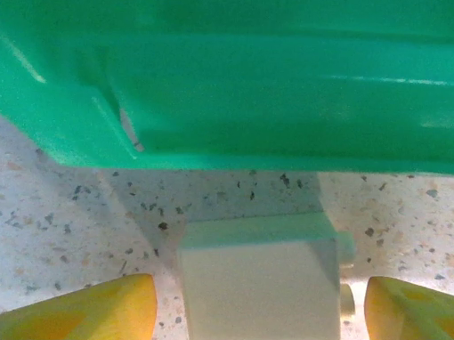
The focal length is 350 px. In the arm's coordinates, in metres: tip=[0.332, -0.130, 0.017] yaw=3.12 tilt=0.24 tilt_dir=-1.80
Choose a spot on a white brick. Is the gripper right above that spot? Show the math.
White brick: at (259, 289)
Going straight down, the gripper lands at: (259, 295)
Gap right in the picture: about 0.000 m
Gap up in the picture: about 0.008 m
Picture right, in the arm's axes = (cos(yaw), sin(yaw)) = (cos(3.12), sin(3.12)) = (-1.000, 0.022)
Picture up, in the arm's axes = (-sin(yaw), cos(yaw)) = (-0.022, -1.000)
Move = gap right * picture right + gap up * picture up = 0.000 * (-1.000, 0.022) + 0.008 * (-0.022, -1.000) = (0.000, -0.008) m
Target = tip + move = (0.332, -0.130) + (0.000, -0.008) = (0.332, -0.138) m
Distance to move = sqrt(0.000^2 + (-0.008)^2) = 0.008 m
Lined up (within 0.02 m)? 0.008 < 0.02, so yes
